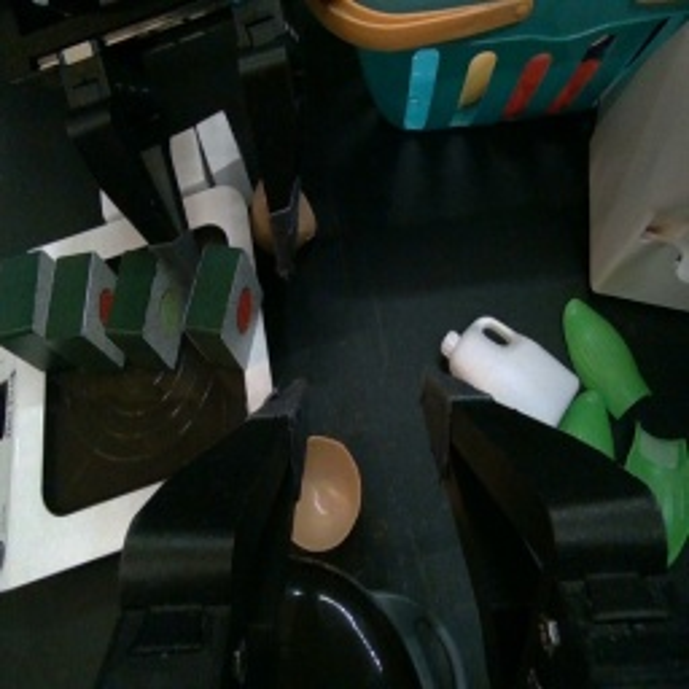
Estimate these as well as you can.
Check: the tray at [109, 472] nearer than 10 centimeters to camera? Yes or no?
no
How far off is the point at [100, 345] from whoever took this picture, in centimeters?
It's 22.3 centimeters away.
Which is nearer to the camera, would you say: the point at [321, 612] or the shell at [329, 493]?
Should be the point at [321, 612].
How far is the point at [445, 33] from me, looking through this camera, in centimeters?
I'd estimate 23.6 centimeters.
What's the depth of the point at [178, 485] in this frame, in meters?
Estimated at 0.083 meters.
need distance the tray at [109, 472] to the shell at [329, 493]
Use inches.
approx 4.7 inches
